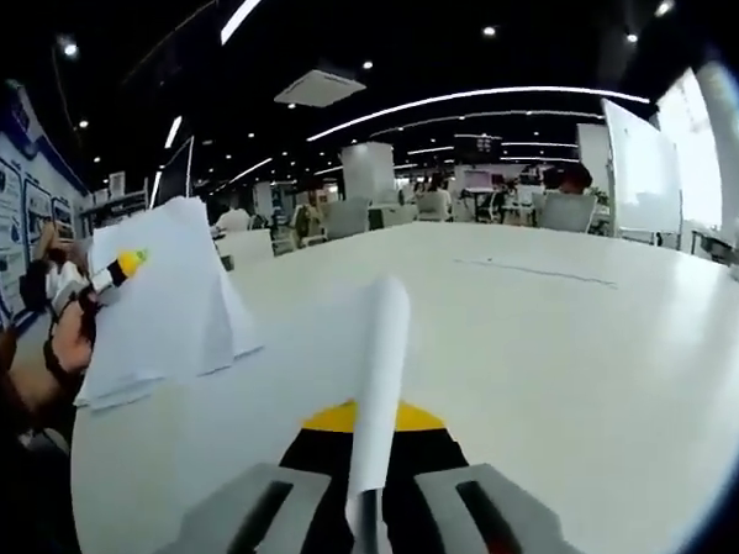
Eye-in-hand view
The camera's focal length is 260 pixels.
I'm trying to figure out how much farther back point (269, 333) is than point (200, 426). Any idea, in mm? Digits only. 104
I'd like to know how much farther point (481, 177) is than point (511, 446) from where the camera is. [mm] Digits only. 2638
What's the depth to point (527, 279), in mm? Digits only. 327
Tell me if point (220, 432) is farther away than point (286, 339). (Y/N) N
